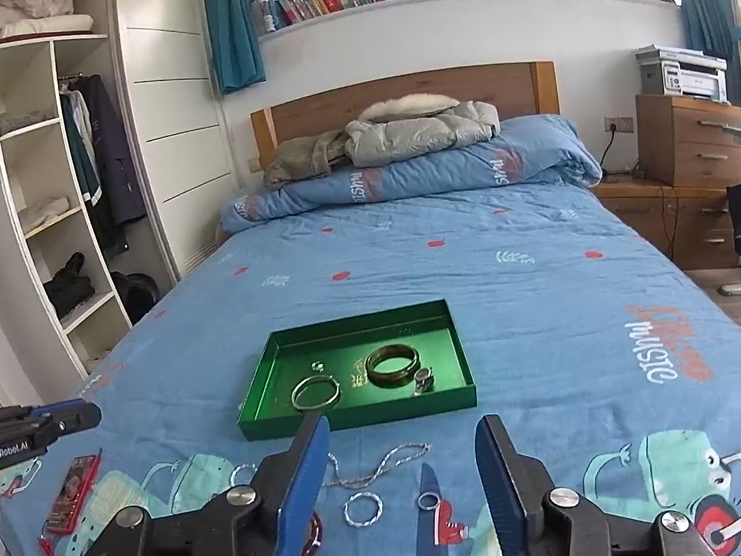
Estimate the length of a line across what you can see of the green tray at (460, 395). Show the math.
Physical span ≈ 31.2 cm
Edge pixels: (245, 394), (463, 352)
Apparent span = √((463 − 245)² + (394 − 352)²) = 222 px
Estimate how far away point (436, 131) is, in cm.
133.5
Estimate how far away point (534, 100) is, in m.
1.569
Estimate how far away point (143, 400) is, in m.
0.579
